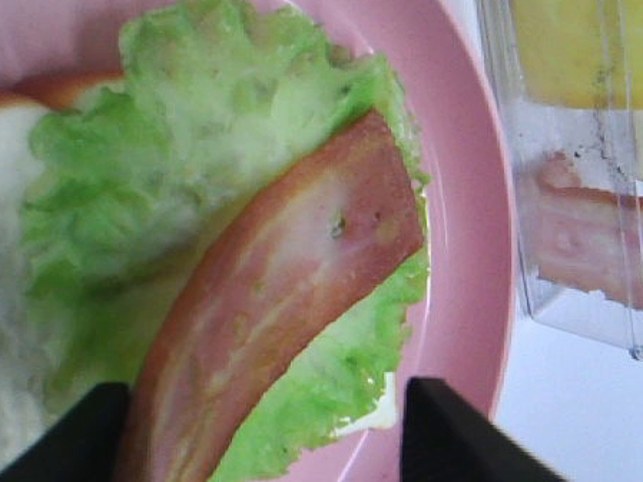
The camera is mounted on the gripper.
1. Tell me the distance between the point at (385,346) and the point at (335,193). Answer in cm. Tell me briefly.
About 5.6 cm apart.
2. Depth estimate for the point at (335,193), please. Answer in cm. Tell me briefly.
About 16.7 cm from the camera.
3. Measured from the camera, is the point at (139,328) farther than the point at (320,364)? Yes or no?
No.
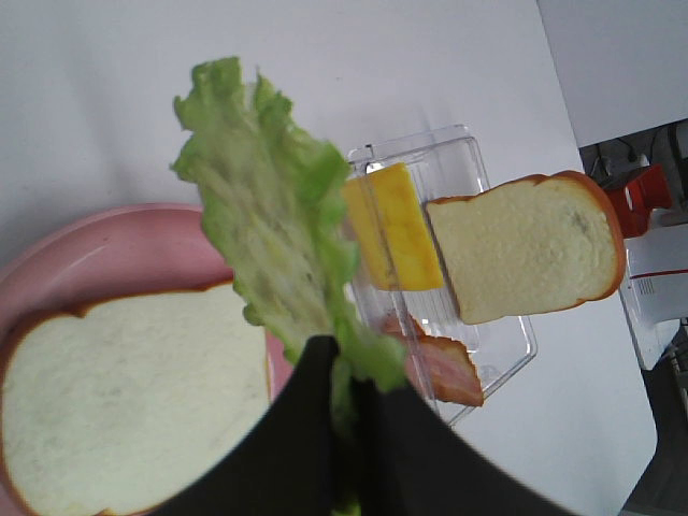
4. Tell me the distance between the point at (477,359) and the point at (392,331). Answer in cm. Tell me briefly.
About 12.4 cm apart.
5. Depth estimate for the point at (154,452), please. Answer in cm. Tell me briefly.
About 25.7 cm from the camera.
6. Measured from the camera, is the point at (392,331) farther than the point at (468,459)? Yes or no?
Yes.
